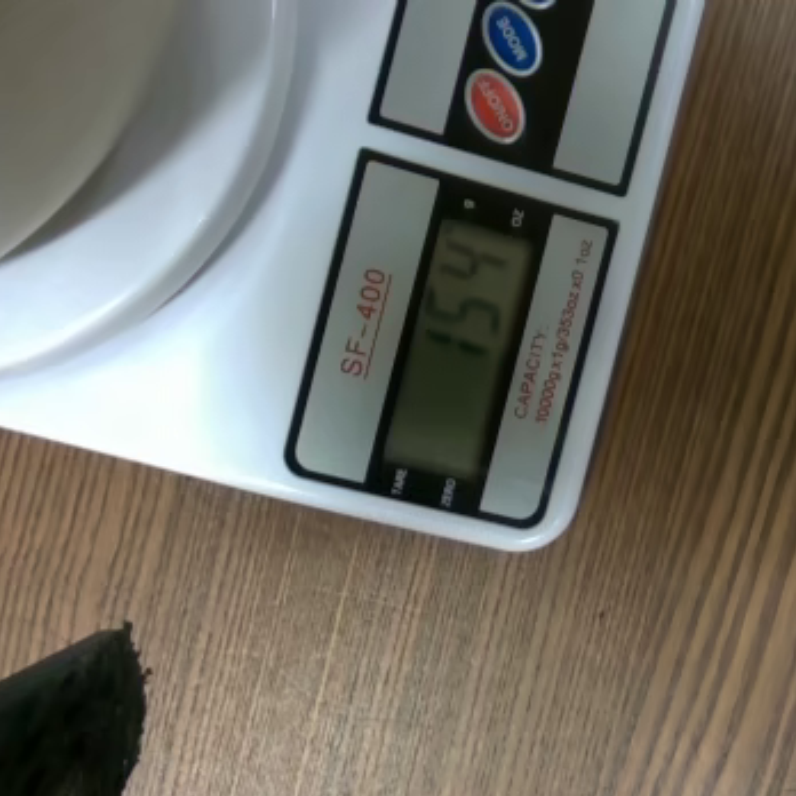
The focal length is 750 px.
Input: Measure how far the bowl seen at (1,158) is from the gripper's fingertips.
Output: roughly 8.6 cm
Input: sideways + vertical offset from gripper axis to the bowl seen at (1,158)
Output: left by 5.8 cm and up by 6.1 cm
